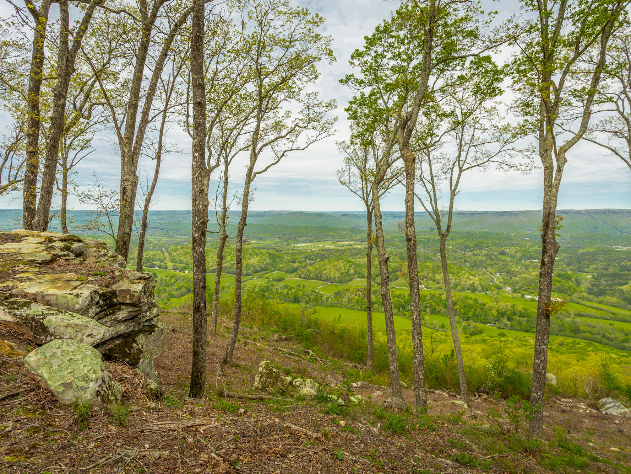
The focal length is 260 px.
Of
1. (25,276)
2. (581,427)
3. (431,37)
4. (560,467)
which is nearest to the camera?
(560,467)

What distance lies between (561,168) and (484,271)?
65.4 metres

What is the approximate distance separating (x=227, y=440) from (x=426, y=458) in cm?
338

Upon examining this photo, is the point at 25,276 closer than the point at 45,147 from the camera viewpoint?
Yes

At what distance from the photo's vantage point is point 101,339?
5.03m

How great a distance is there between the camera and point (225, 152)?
14496mm

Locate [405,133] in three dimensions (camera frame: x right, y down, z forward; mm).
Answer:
(3052, -3502, 8891)

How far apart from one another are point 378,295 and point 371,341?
30282 millimetres

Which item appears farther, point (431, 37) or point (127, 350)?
point (431, 37)

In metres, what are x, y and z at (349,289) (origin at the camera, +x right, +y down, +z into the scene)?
(5.78, 9.02, 44.70)

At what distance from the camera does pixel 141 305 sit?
6441 millimetres

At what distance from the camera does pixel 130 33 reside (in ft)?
33.1

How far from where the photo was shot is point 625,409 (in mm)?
12757

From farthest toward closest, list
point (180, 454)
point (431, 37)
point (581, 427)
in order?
point (581, 427) > point (431, 37) > point (180, 454)

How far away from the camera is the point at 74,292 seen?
18.3ft

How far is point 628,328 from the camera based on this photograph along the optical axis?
121ft

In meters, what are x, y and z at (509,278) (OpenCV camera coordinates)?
(43.31, 9.42, 58.33)

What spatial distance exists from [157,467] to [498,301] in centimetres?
5390

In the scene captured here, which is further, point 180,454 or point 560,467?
point 560,467

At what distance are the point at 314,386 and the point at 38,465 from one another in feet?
22.0

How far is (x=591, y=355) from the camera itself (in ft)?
82.0

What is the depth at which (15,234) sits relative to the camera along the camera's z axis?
8.33m

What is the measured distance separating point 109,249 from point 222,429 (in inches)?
327
